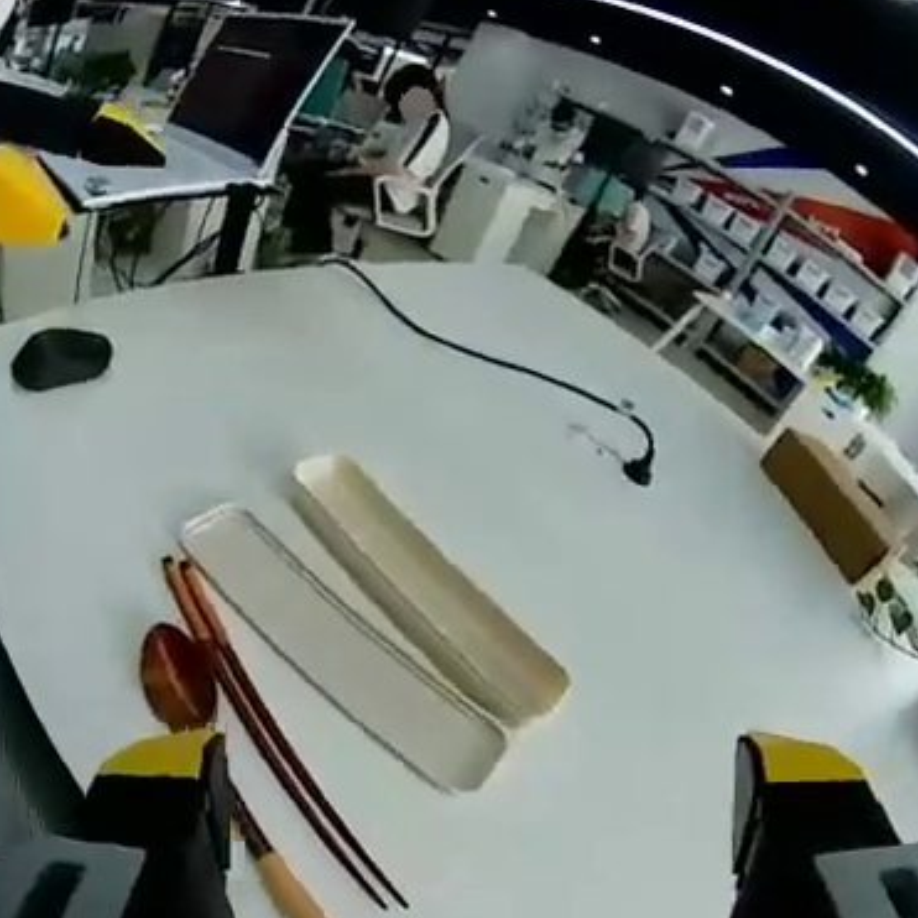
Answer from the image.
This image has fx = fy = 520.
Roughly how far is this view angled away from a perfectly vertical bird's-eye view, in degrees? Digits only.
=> 56
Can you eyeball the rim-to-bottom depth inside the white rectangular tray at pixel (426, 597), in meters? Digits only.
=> 0.015
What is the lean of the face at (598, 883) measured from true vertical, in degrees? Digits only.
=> 90
